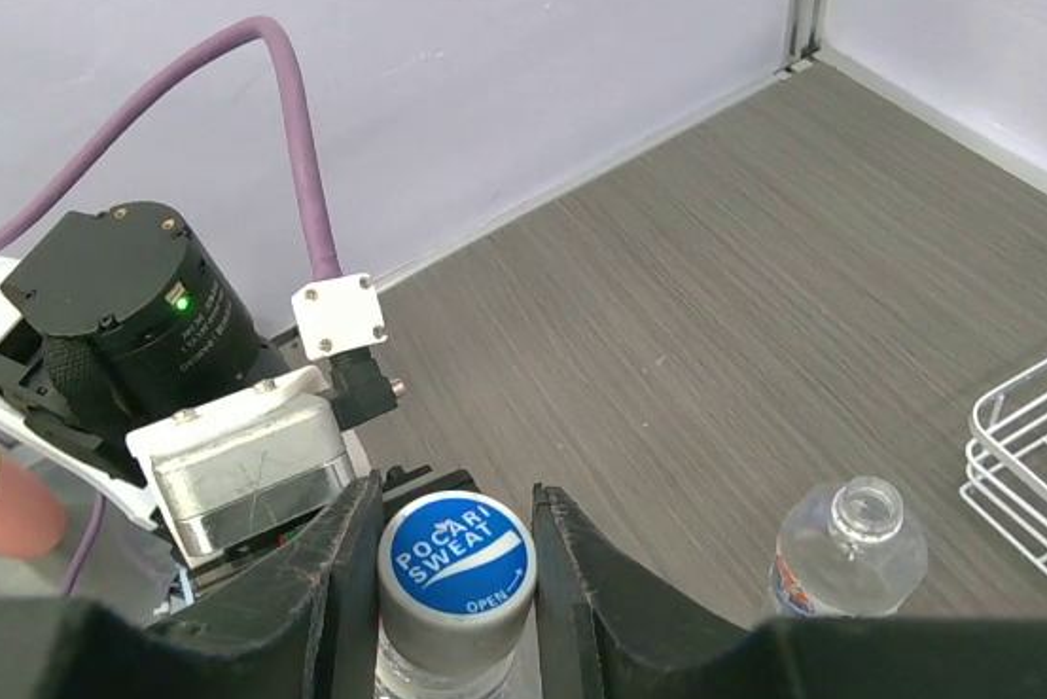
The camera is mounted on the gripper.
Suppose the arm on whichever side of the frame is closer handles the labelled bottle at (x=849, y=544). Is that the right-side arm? Yes
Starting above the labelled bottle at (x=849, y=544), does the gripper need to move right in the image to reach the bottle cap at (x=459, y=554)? No
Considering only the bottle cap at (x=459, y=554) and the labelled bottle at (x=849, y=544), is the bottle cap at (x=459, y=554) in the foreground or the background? The foreground
